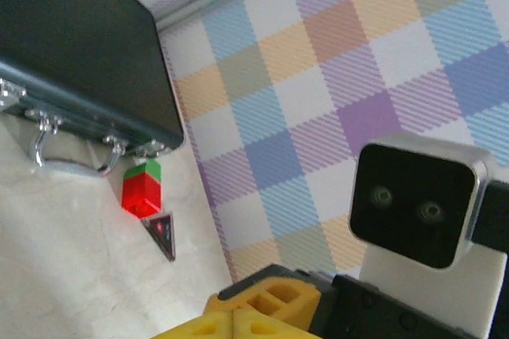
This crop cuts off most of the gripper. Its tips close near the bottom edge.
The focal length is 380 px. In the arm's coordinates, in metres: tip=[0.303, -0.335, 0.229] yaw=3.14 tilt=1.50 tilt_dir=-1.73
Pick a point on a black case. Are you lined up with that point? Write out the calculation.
Black case: at (60, 30)
Going straight down, the gripper lands: left of the picture
Gap right in the picture ~ -0.065 m (as if seen from straight overhead; perspective puts the point's pixel right of the landing spot)
Gap up in the picture ~ 0.277 m
Picture right, in the arm's axes = (cos(yaw), sin(yaw)) = (cos(3.14), sin(3.14)) = (-1.000, 0.002)
Picture up, in the arm's axes = (-sin(yaw), cos(yaw)) = (-0.002, -1.000)
Move = gap right * picture right + gap up * picture up = -0.065 * (-1.000, 0.002) + 0.277 * (-0.002, -1.000) = (0.064, -0.277) m
Goal = tip + move = (0.303, -0.335) + (0.064, -0.277) = (0.367, -0.612) m
Distance to move = sqrt(0.064**2 + (-0.277)**2) = 0.284 m
Lined up (within 0.02 m)? 0.284 >= 0.02, so no
